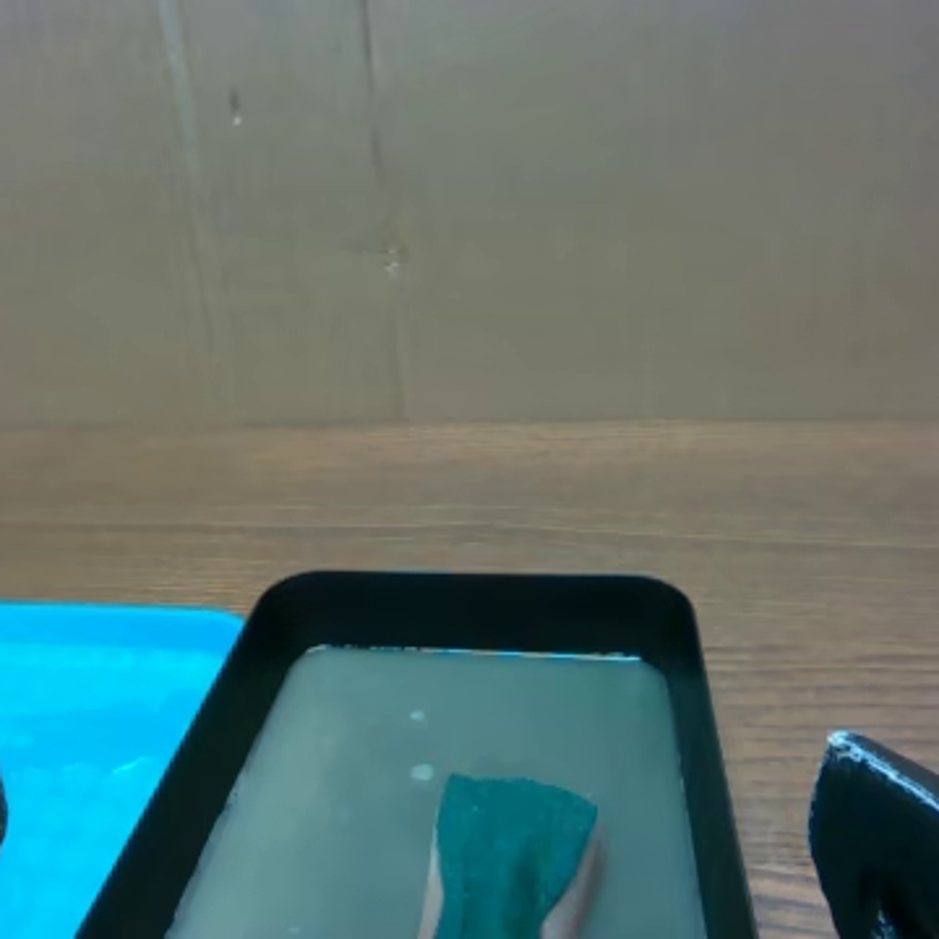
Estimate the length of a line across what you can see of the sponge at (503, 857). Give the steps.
Actual span ≈ 4.9 cm
Endpoints: (438, 856), (582, 860)
Span in the image = √((582 − 438)² + (860 − 856)²) = 144 px
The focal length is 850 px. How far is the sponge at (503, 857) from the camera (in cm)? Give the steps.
Distance from the camera = focal length × actual span / span in the image = 850 × 4.9 / 144 = 28.9 cm
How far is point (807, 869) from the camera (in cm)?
27.9
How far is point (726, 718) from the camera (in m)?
0.345
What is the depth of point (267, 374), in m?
0.654
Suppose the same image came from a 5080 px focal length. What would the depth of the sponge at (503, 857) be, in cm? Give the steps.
Distance from the camera = focal length × actual span / span in the image = 5080 × 4.9 / 144 = 172.9 cm
